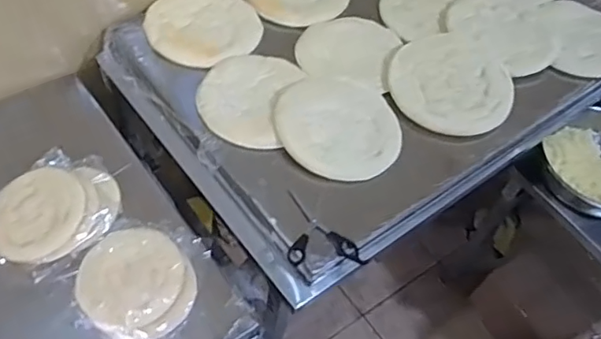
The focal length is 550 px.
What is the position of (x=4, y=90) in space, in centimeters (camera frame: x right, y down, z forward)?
(-53.8, -14.4, 95.8)

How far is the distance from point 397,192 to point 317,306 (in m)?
0.702

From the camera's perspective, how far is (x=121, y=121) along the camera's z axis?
1096mm

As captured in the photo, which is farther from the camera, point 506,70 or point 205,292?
point 506,70

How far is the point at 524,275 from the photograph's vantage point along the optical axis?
4.929 feet

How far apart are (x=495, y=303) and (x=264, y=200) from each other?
1000 mm

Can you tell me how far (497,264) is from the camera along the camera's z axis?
1.513m

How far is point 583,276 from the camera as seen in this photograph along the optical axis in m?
1.597

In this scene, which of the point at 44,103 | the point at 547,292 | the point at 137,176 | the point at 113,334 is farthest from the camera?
the point at 547,292

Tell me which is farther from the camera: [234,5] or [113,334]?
[234,5]

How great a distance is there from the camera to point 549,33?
1108 millimetres

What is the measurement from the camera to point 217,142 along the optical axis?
2.800 feet

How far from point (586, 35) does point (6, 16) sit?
41.61 inches

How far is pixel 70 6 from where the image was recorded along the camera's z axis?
94.3 cm

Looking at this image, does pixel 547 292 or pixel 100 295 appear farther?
pixel 547 292

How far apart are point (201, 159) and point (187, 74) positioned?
19.3 cm

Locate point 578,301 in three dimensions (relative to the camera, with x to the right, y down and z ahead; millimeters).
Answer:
(777, 373, 1618)

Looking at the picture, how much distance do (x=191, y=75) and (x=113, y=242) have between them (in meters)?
0.342

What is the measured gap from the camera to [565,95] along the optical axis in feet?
3.474

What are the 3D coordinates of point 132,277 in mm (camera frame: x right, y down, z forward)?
(-237, 152, 753)

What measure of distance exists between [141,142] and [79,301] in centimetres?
46.5

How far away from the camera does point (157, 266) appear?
2.490 ft

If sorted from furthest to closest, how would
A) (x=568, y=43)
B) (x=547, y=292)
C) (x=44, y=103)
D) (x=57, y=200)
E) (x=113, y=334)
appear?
(x=547, y=292), (x=568, y=43), (x=44, y=103), (x=57, y=200), (x=113, y=334)
